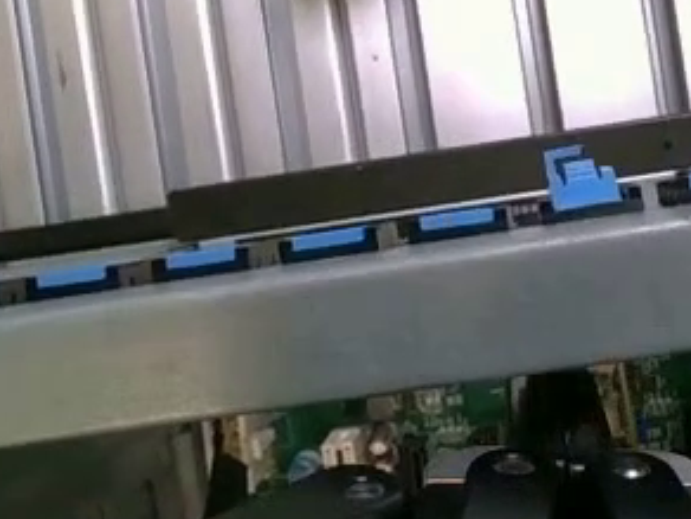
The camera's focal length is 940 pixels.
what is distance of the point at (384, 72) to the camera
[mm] About 287 mm
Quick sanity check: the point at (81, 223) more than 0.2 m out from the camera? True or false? True
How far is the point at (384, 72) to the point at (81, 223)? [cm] About 11 cm
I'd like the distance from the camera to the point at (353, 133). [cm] About 29 cm
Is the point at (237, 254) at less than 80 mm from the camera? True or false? False
